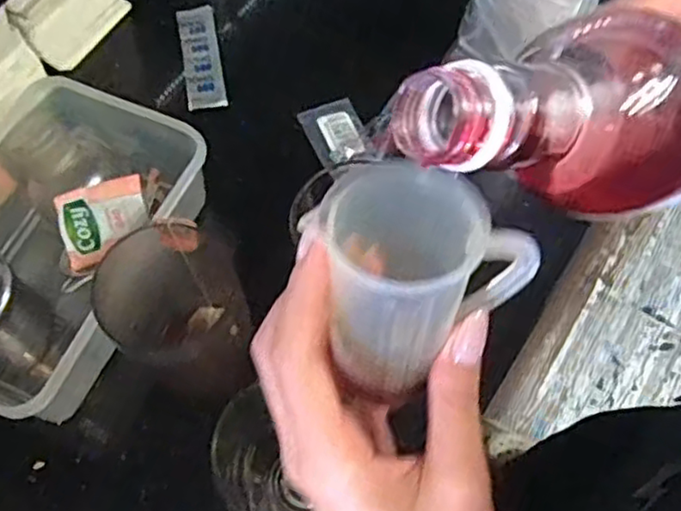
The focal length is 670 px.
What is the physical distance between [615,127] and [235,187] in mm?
411

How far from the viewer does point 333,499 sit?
222 mm

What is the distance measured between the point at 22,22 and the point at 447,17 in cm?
41.9

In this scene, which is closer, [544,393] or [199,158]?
[199,158]

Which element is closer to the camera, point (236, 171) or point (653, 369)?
point (236, 171)

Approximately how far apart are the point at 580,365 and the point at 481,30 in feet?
3.18

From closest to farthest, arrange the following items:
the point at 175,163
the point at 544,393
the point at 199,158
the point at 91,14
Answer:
the point at 199,158, the point at 175,163, the point at 91,14, the point at 544,393

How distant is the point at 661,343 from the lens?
1.40m

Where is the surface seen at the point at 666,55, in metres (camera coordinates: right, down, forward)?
(0.119, -0.072, 0.253)

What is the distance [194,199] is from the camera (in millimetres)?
590

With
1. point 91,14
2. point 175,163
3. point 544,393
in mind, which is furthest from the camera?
point 544,393

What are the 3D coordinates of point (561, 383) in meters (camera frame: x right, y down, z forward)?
(0.454, 0.264, 1.368)

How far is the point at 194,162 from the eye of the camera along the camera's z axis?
1.763ft

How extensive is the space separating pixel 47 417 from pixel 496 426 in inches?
38.77

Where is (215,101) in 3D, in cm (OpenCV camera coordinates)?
(-11.7, -14.2, 64.4)

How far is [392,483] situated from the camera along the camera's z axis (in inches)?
8.76

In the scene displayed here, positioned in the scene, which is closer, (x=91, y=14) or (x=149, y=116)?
(x=149, y=116)

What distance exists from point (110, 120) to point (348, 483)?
1.438 feet

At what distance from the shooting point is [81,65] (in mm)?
677

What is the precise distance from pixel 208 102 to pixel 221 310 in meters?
0.23

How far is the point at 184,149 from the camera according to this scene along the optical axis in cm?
56.7

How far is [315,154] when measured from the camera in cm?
62.7

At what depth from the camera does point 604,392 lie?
4.495 feet
